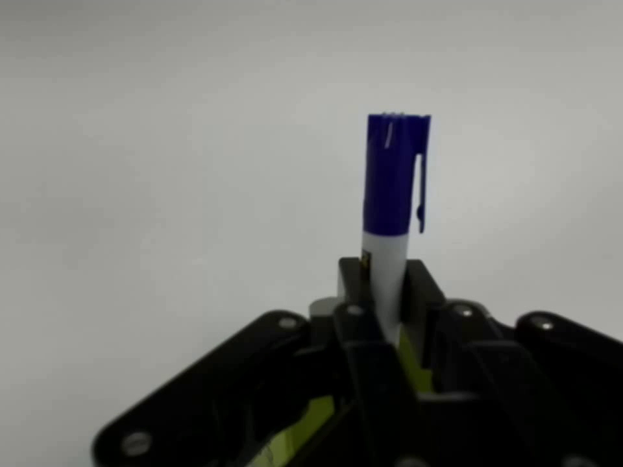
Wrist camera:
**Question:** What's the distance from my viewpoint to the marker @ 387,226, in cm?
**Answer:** 15.5 centimeters

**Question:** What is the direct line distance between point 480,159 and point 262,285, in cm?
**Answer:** 19.8 centimeters

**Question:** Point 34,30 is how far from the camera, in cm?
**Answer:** 27.5 centimeters

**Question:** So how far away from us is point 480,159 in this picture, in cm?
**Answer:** 36.1 centimeters

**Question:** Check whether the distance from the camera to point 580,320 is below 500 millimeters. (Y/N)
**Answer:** Y

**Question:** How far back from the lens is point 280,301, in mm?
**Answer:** 274 millimeters

